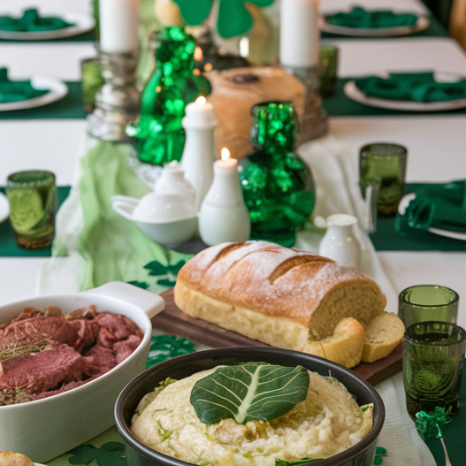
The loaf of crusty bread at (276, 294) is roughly 0.11m across.
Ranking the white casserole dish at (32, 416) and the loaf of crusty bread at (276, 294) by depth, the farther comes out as the loaf of crusty bread.
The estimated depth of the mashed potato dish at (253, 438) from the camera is 1.39m.
